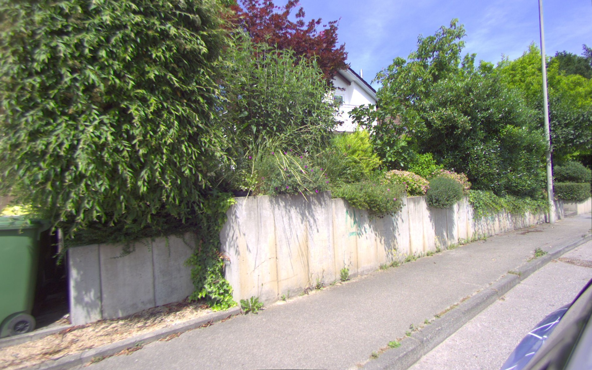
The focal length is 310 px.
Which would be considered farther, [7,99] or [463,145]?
[463,145]

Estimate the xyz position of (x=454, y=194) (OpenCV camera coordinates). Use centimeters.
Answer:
(307, 24, 577)

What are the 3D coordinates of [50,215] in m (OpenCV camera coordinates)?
(-2.12, 0.29, 2.68)

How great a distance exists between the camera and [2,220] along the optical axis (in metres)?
2.72

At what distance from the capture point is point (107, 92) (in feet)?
8.04

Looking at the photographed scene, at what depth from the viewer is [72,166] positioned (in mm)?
2335

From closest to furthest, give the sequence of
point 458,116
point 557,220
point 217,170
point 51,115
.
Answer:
point 51,115
point 217,170
point 458,116
point 557,220

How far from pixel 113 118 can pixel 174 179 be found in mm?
718

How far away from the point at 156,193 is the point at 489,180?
8.10 meters

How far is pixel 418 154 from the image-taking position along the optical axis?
25.6 ft

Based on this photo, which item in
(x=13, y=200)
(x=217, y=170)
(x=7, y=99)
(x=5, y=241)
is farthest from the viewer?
(x=217, y=170)

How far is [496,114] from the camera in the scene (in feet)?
24.9

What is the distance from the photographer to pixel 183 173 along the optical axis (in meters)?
3.09

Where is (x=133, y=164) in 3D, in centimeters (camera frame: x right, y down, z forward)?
(-139, -14, 267)

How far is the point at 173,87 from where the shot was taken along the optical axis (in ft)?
9.10

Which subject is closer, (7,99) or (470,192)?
(7,99)

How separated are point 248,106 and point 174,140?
165 centimetres

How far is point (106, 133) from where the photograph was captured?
2.49 m

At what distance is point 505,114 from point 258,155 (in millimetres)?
7182

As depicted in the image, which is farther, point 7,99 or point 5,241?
point 5,241

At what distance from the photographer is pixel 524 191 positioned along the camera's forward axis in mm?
9190

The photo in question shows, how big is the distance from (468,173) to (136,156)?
759 centimetres

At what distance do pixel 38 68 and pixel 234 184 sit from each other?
6.18 ft
